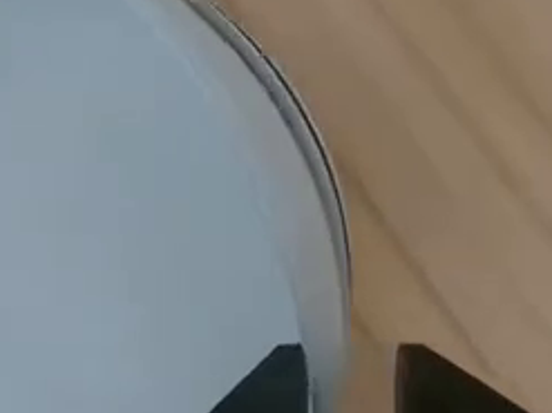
1. For this image, determine the depth of the surface at (508, 199).
[A] 73.0 cm
[B] 41.1 cm
[C] 13.1 cm
[D] 23.2 cm
[D] 23.2 cm
2. Q: distance between the surface at (336, 88) and the surface at (445, 213)?
[A] 8.4 cm
[B] 5.3 cm
[B] 5.3 cm
3. In three-dimensional space, how far apart are the surface at (452, 295) and the surface at (508, 199)?
[A] 0.4 cm
[B] 0.8 cm
[C] 1.7 cm
[D] 3.6 cm
[D] 3.6 cm
4. Tell me the distance from the viewpoint to the surface at (336, 88).
[A] 11.1 cm
[B] 23.5 cm
[B] 23.5 cm
5. Distance of the surface at (351, 137) from the lens?
[A] 33.3 cm
[B] 16.6 cm
[C] 23.5 cm
[D] 11.8 cm
[C] 23.5 cm
6. Depth reading at the surface at (253, 405)?
[A] 8.2 cm
[B] 4.5 cm
[C] 15.0 cm
[D] 2.4 cm
[A] 8.2 cm
7. What's the depth to the surface at (369, 126)?
[A] 23.5 cm
[B] 13.7 cm
[A] 23.5 cm
8. Camera distance of the surface at (452, 295)?
[A] 11.5 cm
[B] 23.7 cm
[C] 5.6 cm
[D] 48.7 cm
[B] 23.7 cm
